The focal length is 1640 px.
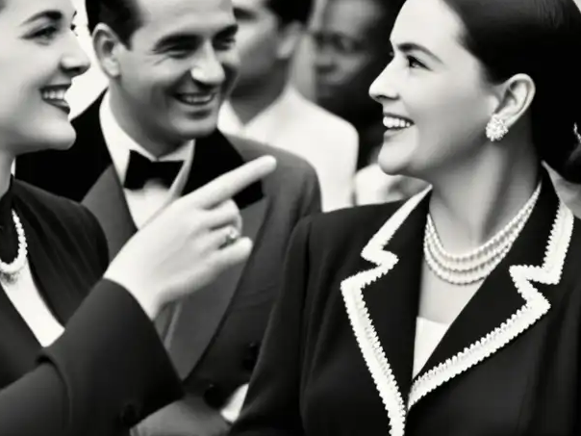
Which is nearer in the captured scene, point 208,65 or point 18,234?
point 18,234

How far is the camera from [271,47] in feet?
13.4

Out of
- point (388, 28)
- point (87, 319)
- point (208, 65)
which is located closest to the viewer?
point (87, 319)

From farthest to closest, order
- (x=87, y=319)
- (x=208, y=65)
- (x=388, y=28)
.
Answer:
(x=388, y=28), (x=208, y=65), (x=87, y=319)

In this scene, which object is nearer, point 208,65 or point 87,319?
point 87,319

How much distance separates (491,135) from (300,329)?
16.1 inches

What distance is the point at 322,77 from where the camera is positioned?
14.8ft

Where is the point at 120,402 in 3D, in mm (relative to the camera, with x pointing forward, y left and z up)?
(2157, 221, -241)

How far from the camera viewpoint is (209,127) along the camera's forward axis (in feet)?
9.60

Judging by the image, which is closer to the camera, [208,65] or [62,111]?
[62,111]

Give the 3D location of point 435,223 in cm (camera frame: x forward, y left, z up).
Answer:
(241, -21, -1)

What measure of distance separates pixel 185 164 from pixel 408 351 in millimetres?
751

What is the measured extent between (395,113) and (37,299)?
58cm

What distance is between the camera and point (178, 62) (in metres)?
2.89

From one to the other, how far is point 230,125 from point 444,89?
5.16ft

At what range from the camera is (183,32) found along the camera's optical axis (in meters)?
2.89

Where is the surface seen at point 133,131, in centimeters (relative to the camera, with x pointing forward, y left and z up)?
(295, 28, 16)

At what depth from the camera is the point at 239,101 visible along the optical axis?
3923 millimetres

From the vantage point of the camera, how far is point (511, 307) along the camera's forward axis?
2313mm

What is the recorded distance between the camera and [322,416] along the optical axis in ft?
7.74

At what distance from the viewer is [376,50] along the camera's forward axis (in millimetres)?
4382

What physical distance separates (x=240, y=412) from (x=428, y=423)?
31cm

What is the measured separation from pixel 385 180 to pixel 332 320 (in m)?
1.21
